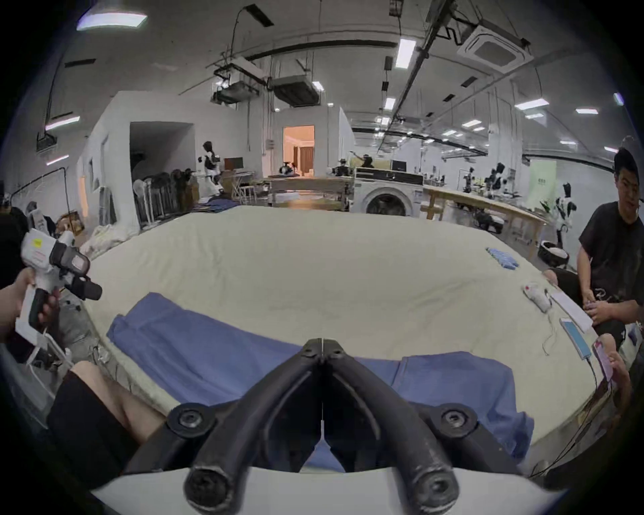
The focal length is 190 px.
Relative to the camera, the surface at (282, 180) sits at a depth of 165.1 cm.
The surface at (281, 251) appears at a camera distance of 56.2 cm.
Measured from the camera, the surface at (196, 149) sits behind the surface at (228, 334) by 345.7 cm.
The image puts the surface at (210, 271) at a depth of 44.2 cm.
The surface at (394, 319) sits 31.4 cm from the camera.
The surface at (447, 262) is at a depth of 51.9 cm.
